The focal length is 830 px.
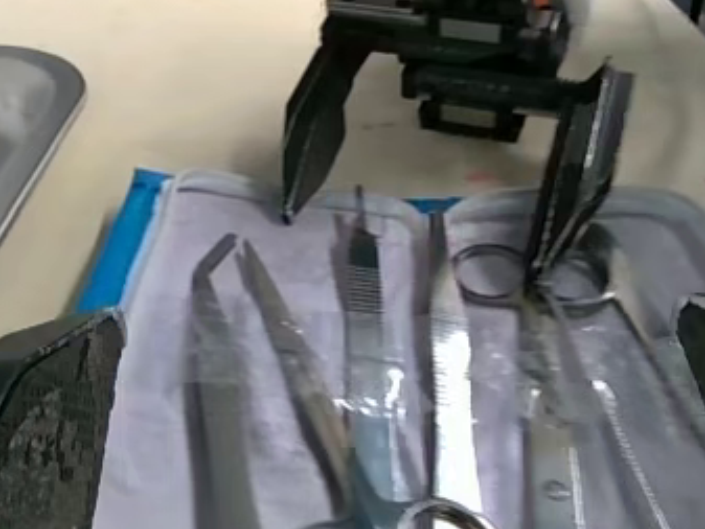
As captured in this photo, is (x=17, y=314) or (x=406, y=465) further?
(x=17, y=314)

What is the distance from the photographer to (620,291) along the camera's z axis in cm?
23.3

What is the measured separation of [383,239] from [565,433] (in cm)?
8.3

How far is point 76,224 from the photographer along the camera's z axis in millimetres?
258

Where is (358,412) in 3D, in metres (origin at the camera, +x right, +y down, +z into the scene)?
(0.001, 0.035, 0.194)

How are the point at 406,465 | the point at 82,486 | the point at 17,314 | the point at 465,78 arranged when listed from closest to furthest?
the point at 82,486 < the point at 406,465 < the point at 17,314 < the point at 465,78

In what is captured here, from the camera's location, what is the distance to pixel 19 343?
8.0 cm

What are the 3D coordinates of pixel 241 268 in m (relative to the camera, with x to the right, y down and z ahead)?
(-0.032, 0.001, 0.237)

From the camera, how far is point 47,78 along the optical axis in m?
0.298

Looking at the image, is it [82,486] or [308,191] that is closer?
[82,486]

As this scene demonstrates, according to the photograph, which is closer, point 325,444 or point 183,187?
point 325,444

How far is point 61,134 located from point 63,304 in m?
0.074

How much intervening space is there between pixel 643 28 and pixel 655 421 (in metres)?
0.254

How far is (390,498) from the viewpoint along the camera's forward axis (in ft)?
0.577

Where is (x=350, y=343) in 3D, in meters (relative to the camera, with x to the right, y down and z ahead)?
(-0.001, 0.020, 0.213)

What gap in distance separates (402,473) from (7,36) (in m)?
0.304

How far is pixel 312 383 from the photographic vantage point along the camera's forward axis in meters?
0.201

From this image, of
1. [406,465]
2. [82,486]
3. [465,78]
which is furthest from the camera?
[465,78]

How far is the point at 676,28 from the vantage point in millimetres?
392

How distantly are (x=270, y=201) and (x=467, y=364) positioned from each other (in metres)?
0.089

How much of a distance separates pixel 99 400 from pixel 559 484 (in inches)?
4.73

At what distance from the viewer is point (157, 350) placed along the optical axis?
0.688 feet

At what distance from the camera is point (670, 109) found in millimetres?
328
